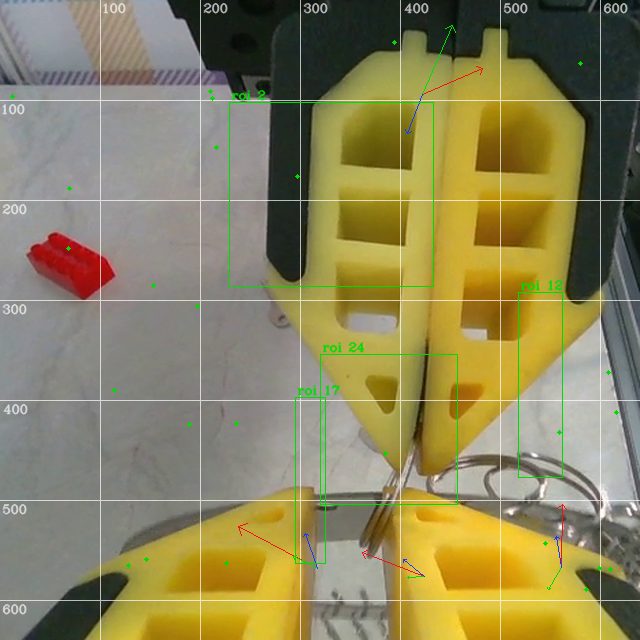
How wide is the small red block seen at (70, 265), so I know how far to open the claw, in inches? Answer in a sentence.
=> The real-world width of the small red block seen at (70, 265) is close to 1.3 inches.
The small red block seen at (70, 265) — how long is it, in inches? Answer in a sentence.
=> Based on the photo, the length of the small red block seen at (70, 265) is estimated at 2.5 inches.
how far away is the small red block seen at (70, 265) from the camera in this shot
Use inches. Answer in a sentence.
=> Along the camera's viewing axis, the small red block seen at (70, 265) is 15.8 inches out.
